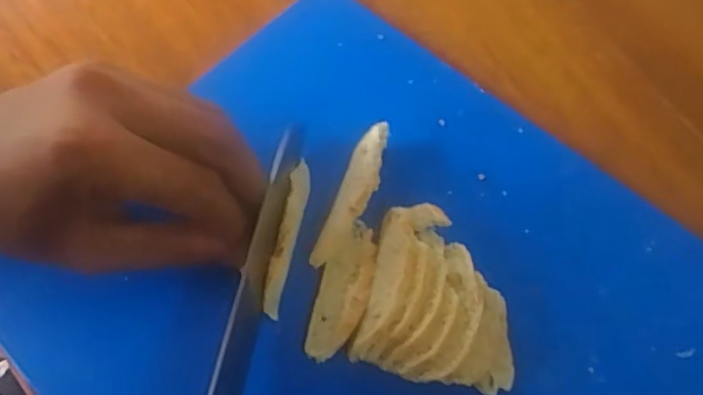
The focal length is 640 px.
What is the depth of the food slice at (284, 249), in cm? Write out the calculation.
Edge pixels: (305, 161), (268, 316)
Physical size: about 7.0 cm
Apparent size = sqrt((305 - 268)^2 + (316 - 161)^2) = 159 px
Depth = focal length * physical size / apparent size = 640 * 7.0 / 159 = 28.2 cm
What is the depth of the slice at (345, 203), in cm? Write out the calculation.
Edge pixels: (380, 121), (320, 266)
Physical size: about 7.0 cm
Apparent size = sqrt((380 - 320)^2 + (266 - 121)^2) = 157 px
Depth = focal length * physical size / apparent size = 640 * 7.0 / 157 = 28.5 cm
